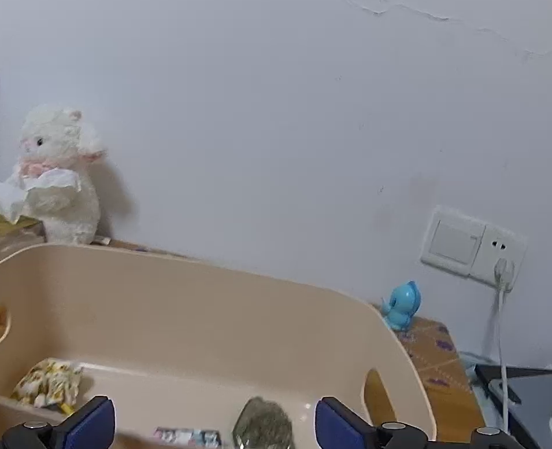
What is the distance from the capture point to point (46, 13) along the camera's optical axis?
1.987ft

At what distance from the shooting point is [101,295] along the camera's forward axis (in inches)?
13.42

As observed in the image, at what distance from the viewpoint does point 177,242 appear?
0.677 m

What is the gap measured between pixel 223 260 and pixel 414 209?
0.304 m

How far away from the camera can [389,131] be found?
0.601 meters

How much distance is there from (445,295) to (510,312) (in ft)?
0.410

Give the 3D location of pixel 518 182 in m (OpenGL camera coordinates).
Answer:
(0.373, 0.079, -0.589)

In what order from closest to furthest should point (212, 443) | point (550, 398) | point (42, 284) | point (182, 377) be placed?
point (212, 443) < point (42, 284) < point (182, 377) < point (550, 398)

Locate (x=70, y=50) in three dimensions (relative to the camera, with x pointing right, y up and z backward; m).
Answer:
(-0.323, 0.305, -0.619)

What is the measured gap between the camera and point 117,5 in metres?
0.595

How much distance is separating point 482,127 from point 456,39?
0.439ft

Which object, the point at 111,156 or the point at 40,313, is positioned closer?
the point at 40,313

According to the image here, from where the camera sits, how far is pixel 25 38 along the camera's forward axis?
2.031 ft

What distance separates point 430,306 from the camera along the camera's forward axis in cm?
65.0

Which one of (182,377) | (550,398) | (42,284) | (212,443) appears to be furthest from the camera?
(550,398)

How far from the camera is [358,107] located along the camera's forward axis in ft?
1.966

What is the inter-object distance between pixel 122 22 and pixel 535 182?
2.219 feet

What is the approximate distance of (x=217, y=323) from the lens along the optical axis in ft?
1.160

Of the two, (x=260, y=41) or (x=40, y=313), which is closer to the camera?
(x=40, y=313)

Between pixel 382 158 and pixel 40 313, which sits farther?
pixel 382 158

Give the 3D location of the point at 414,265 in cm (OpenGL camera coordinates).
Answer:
(21.3, -5.6, -64.0)

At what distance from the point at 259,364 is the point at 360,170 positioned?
0.354 m

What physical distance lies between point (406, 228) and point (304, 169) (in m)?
0.174
